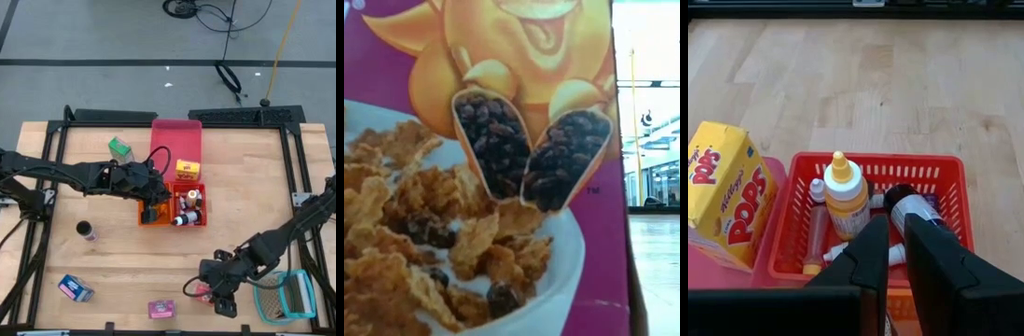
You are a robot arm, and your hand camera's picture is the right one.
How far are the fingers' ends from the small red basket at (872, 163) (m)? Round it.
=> 0.17
